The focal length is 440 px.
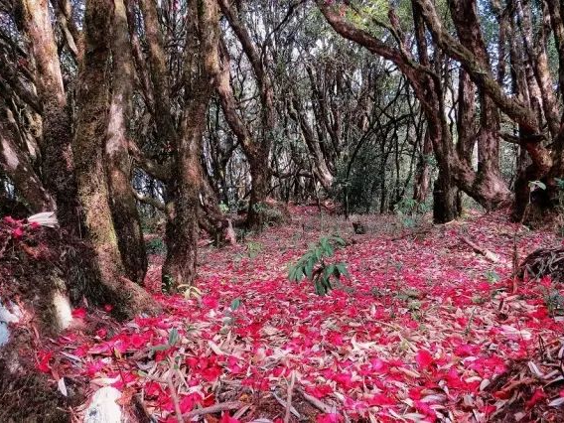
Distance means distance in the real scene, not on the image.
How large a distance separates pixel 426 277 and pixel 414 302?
46.1 inches

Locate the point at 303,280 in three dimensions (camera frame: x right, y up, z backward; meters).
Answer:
(0.25, -0.81, -5.20)

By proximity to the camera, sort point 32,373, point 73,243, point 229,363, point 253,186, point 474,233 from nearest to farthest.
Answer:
1. point 32,373
2. point 229,363
3. point 73,243
4. point 474,233
5. point 253,186

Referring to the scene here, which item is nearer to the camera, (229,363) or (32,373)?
(32,373)

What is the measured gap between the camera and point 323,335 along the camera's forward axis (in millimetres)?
3218

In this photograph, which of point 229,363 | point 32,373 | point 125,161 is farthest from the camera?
point 125,161

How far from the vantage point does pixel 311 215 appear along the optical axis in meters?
14.1

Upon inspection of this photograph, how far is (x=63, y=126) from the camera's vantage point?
140 inches

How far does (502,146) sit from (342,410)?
2312cm

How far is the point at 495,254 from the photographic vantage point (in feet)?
19.7

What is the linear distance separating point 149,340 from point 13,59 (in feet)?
26.6

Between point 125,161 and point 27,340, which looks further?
point 125,161

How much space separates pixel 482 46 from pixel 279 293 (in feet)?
19.5

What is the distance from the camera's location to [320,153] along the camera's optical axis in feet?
50.7

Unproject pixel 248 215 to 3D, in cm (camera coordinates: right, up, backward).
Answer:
(-82, -11, -1089)

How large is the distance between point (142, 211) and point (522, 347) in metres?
17.0

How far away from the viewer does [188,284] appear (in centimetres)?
475

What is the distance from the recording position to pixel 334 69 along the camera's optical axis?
14.7 m

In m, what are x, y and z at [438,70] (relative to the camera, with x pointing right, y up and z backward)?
(3.07, 2.78, -8.78)

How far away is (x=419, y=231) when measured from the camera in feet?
25.1

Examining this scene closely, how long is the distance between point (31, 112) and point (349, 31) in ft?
20.7

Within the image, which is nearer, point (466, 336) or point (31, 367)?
point (31, 367)

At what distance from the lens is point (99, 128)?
3464 millimetres
